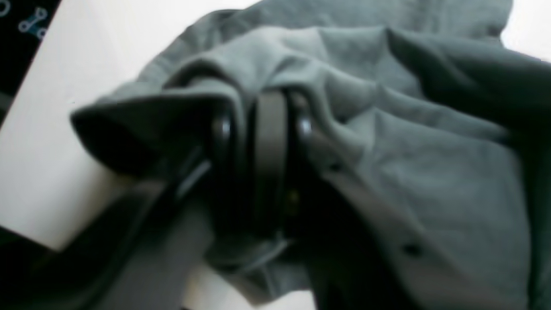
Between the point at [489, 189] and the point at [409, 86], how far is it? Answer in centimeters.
8.2
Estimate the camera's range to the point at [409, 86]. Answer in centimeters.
24.3
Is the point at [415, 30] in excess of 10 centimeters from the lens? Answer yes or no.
yes
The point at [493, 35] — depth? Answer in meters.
0.270
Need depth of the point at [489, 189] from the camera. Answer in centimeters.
24.0
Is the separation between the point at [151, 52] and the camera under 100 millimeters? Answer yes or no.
no
